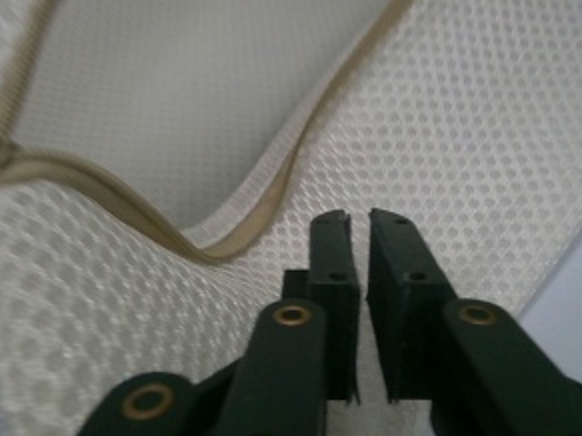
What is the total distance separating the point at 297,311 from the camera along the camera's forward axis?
0.227ft

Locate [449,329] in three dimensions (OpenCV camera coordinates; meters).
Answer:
(0.023, 0.016, 0.063)

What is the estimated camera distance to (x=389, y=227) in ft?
0.290

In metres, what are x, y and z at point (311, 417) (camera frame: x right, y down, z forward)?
(0.002, 0.023, 0.051)

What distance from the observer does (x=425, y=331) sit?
0.071 m

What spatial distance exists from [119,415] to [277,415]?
0.019m

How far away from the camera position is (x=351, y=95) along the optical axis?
0.393ft

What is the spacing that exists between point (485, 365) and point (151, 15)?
0.615ft

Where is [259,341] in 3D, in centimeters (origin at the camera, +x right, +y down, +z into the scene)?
(-0.5, 1.8, 6.2)

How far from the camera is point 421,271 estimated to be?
75 mm

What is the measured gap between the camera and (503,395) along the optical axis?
0.050m

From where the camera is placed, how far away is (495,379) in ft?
0.174

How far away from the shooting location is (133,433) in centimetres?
5.0

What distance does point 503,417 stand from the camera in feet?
0.157
